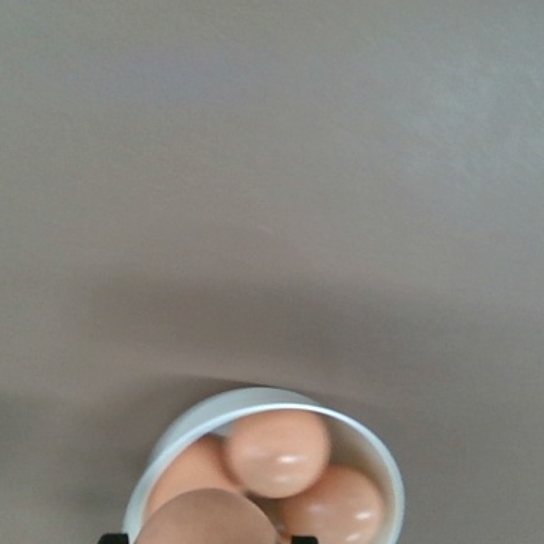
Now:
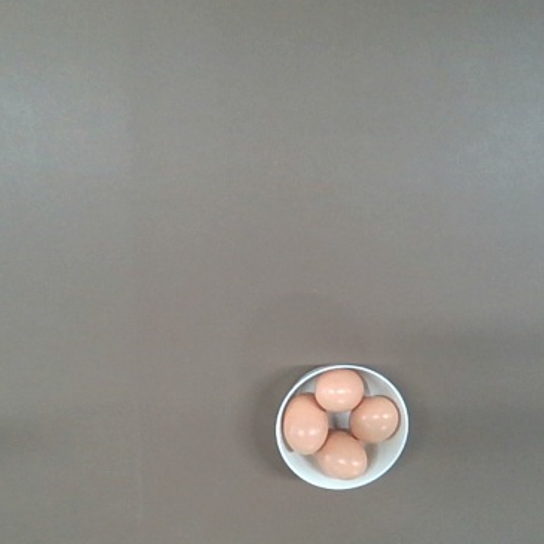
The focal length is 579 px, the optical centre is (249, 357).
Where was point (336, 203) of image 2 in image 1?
[356, 56]
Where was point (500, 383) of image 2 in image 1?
[532, 464]
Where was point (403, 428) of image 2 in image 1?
[384, 538]
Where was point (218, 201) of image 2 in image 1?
out of view
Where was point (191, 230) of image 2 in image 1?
[15, 19]
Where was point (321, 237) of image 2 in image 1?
[308, 124]
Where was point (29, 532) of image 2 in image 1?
out of view
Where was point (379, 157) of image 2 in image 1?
out of view
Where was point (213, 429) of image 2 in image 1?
[3, 480]
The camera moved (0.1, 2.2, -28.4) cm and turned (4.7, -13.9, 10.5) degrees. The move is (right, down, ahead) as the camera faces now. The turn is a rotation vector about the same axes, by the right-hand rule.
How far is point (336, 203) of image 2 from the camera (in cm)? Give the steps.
In image 1: (356, 56)
Lens distortion: small
Without the rotation = (356, 56) rotated by (-4.7, 13.9, -10.5) degrees = (447, 69)
Parallax in y = 69 - 203 = -134 px
Pixels from centre = 69 - 357 = -288 px
Depth = (focal length * move down - pixels from centre * move ahead) / parallax = (579 * 2.2 - (-288) * (-28.4)) / (-134) = (1273.8 - 8179.2) / (-134) = -6905.4 / (-134) = 51.5 cm
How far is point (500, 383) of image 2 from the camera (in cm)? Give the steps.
In image 1: (532, 464)
Lens distortion: small
Without the rotation = (532, 464) rotated by (-4.7, 13.9, -10.5) degrees = (765, 459)
Parallax in x = 765 - 500 = 265 px
Pixels from centre = 765 - 249 = 516 px
Depth = (focal length * move right - pixels from centre * move ahead) / parallax = (579 * 0.1 - 516 * (-28.4)) / 265 = (57.9 - (-14654.4)) / 265 = 14712.3 / 265 = 55.5 cm
